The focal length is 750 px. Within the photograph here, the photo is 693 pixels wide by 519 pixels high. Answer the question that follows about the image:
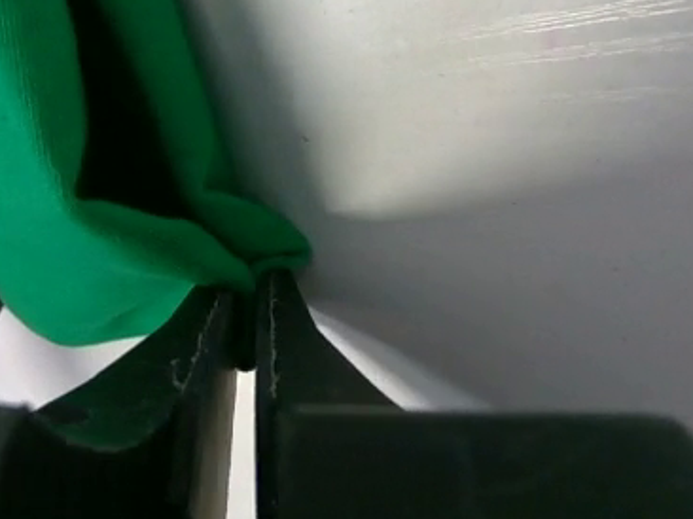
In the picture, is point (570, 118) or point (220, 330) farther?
point (220, 330)

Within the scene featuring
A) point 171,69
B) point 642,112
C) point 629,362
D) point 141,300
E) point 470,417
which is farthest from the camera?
point 141,300

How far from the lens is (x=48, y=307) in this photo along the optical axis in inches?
7.50

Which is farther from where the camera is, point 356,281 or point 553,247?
point 356,281

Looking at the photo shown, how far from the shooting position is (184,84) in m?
0.126

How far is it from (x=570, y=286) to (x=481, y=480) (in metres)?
0.070

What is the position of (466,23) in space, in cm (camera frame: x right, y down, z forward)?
(1.4, -2.8, 8.7)

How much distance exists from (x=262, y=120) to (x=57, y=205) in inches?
1.72

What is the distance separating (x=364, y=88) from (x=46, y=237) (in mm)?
89

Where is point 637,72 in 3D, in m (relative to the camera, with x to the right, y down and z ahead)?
(0.030, -0.019, 0.077)

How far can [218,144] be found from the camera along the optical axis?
133mm

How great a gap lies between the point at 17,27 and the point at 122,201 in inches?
1.71

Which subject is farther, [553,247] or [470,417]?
[553,247]

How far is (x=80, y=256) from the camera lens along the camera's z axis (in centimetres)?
15.1

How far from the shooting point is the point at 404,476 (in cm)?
3.3

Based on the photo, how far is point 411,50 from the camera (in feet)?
0.311

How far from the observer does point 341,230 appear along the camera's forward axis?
12.7cm

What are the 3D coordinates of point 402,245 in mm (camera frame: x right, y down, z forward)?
(8, -2, 118)

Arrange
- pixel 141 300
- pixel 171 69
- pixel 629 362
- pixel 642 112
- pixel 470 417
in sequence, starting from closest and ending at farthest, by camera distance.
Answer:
1. pixel 470 417
2. pixel 642 112
3. pixel 629 362
4. pixel 171 69
5. pixel 141 300

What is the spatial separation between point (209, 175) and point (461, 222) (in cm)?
5.0

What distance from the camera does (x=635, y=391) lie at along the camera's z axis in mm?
102

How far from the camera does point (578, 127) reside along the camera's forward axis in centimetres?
8.5
